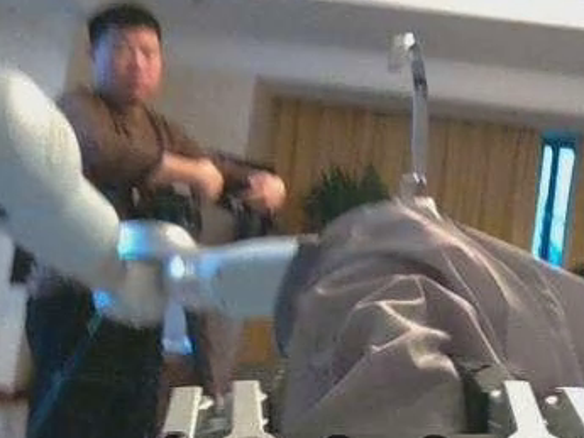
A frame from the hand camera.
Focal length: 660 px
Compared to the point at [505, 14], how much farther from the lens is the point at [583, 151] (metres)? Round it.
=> 1.4
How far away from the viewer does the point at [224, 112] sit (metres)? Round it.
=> 4.5
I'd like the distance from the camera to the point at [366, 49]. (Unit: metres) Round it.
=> 4.3
